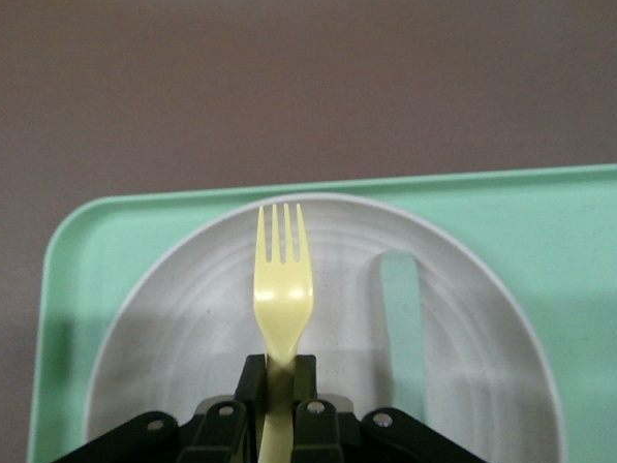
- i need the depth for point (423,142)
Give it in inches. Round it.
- about 8 in
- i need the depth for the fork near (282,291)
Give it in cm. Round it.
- about 16 cm
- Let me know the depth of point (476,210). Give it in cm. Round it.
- about 20 cm
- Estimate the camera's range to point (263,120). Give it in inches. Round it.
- about 9 in
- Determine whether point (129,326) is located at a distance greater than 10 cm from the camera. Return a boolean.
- true
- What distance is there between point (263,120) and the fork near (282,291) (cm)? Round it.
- about 11 cm
